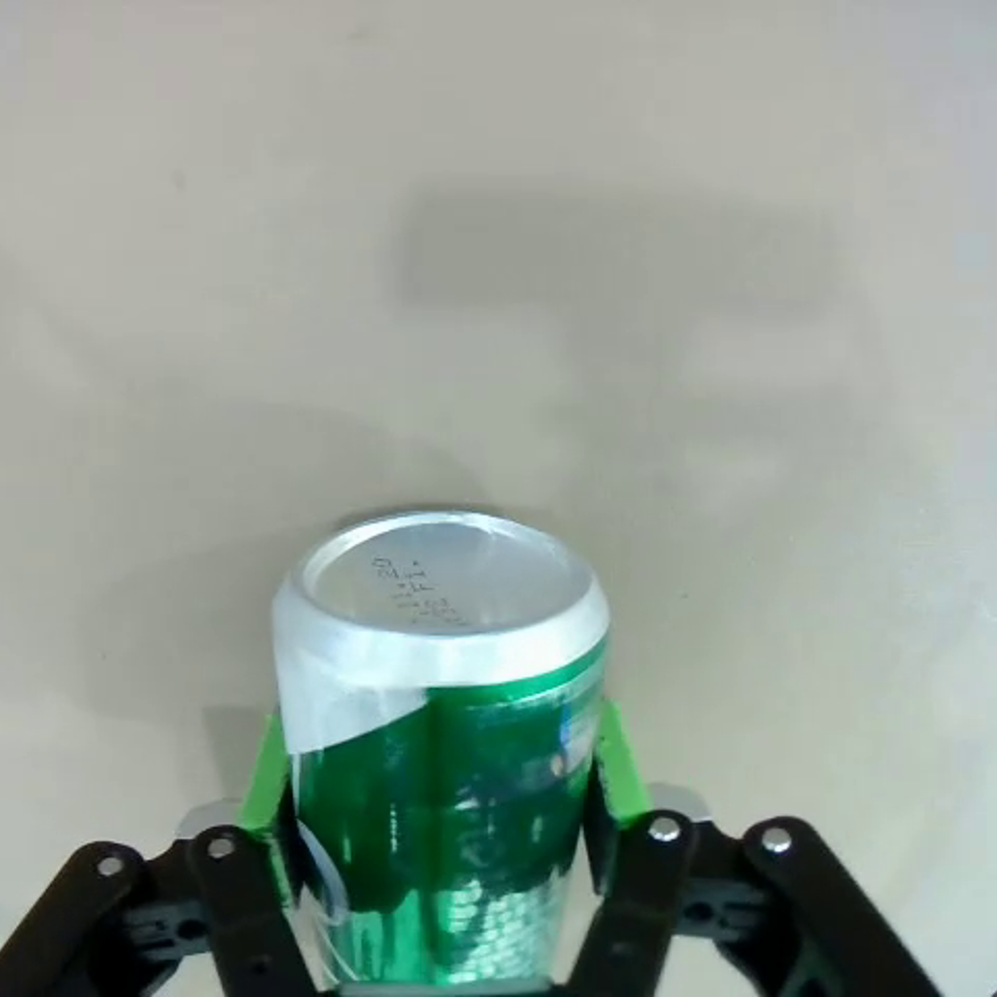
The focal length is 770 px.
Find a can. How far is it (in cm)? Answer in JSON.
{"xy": [443, 634], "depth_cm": 9.5}
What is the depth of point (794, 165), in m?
0.113
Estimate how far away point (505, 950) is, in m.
0.108
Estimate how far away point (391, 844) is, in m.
0.101
